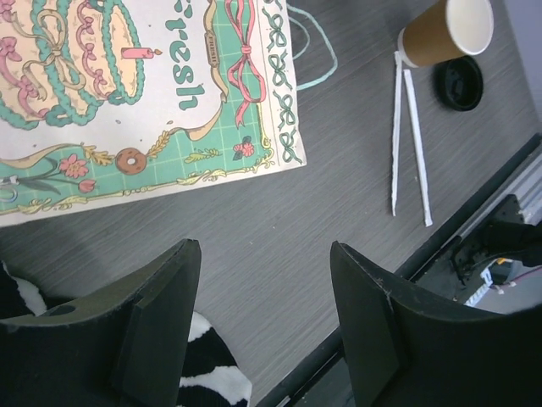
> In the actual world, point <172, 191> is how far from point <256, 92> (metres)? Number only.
0.107
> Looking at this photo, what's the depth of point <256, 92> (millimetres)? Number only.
277
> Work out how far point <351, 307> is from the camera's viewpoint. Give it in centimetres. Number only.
11.5
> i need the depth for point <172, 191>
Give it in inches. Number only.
10.0
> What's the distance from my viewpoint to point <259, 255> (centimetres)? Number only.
40.3
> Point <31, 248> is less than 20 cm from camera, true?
No.
